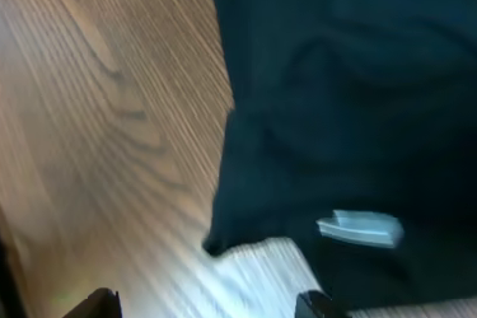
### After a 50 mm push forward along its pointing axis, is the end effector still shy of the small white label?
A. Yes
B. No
A

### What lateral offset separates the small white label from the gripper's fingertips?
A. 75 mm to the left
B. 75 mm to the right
B

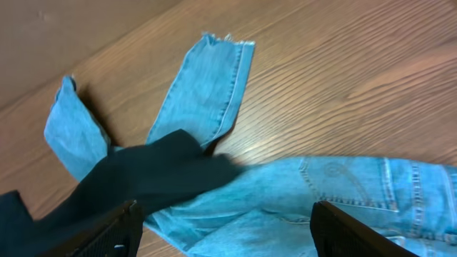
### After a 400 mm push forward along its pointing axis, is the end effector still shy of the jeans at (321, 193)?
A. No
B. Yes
A

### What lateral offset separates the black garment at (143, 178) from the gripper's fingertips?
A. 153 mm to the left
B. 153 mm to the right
A

